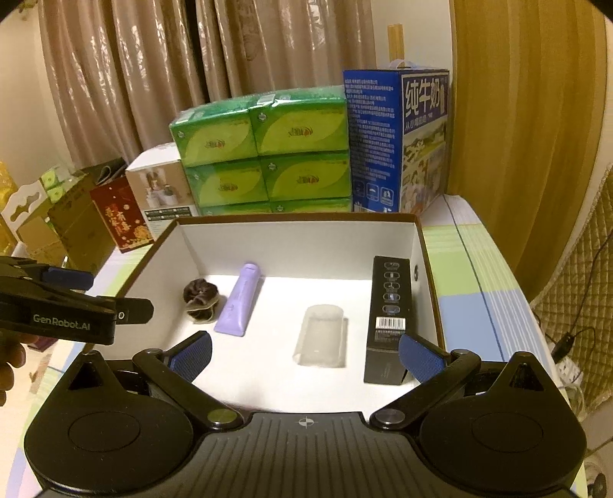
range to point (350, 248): 373 millimetres
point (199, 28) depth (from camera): 890 millimetres
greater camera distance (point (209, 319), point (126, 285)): Point (209, 319)
